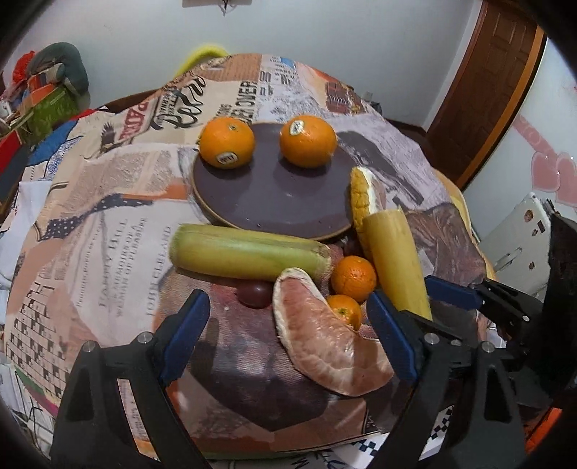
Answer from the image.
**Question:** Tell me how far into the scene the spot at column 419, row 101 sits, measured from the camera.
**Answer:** Its depth is about 162.4cm.

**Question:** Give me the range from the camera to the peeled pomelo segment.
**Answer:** The peeled pomelo segment sits about 11.9cm away.

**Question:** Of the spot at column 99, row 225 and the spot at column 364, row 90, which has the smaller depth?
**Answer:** The spot at column 99, row 225, it seems.

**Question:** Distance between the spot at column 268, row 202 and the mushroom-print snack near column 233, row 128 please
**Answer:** I'd need a view that shows the mushroom-print snack, and this one doesn't.

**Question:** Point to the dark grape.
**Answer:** column 254, row 294

